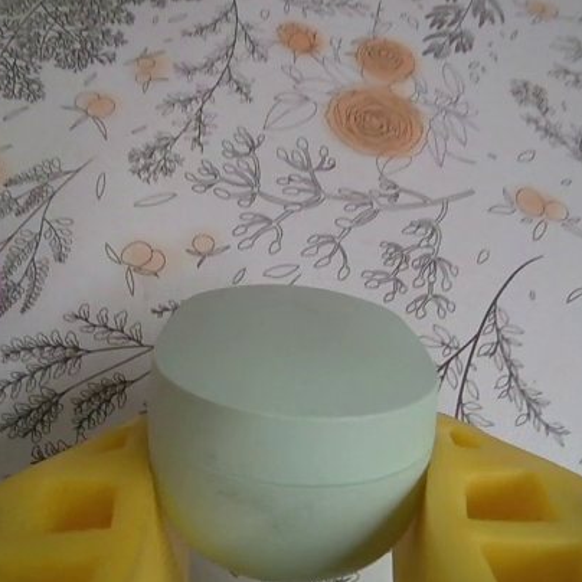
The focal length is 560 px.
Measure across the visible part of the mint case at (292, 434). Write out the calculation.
Real size ≈ 3.5 cm
Edges: (149, 417), (431, 451)
Size in the image = √((431 − 149)² + (451 − 417)²) = 284 px
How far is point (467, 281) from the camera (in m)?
0.181
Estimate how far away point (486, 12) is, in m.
0.278
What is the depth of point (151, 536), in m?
0.061
